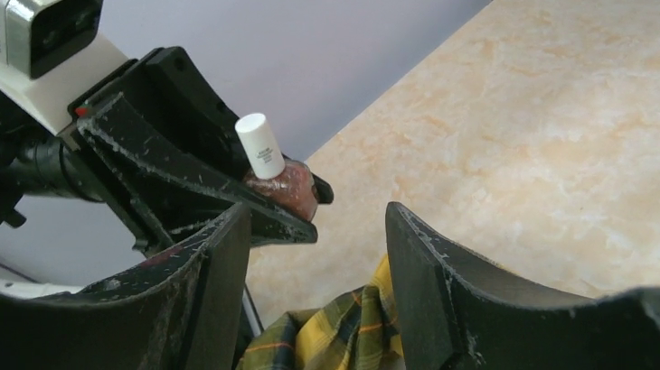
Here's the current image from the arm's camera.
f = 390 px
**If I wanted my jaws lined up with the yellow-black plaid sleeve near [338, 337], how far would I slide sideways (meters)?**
0.013 m to the right.

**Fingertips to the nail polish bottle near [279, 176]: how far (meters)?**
About 0.056 m.

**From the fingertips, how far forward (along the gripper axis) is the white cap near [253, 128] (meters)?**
About 0.046 m.

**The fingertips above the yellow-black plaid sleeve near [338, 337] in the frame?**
Yes.

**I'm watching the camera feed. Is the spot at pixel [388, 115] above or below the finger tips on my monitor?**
Above.

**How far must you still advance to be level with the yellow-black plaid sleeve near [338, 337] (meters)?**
About 0.028 m.

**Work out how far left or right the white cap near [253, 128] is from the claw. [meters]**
0.031 m to the left.

